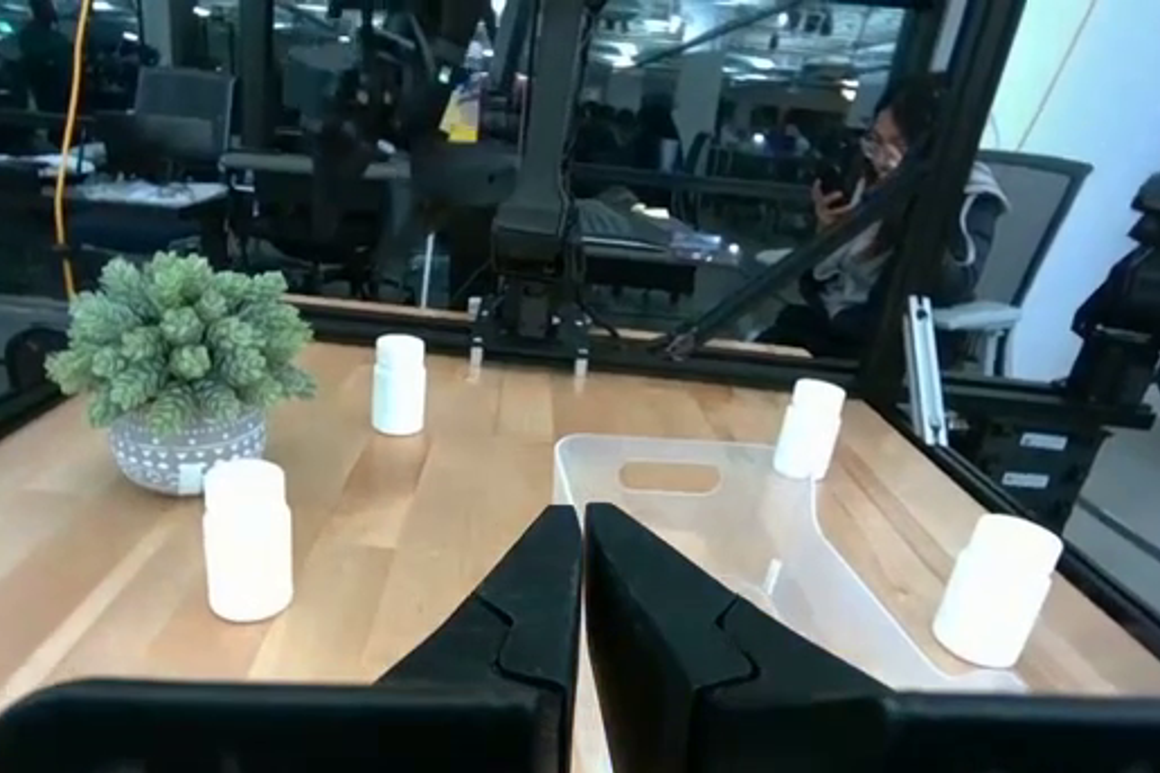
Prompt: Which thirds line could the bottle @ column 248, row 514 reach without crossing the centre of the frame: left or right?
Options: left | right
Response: left

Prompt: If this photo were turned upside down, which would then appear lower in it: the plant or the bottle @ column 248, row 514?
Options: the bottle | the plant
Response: the plant

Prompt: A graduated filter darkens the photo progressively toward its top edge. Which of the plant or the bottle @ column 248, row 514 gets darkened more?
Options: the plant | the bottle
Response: the plant

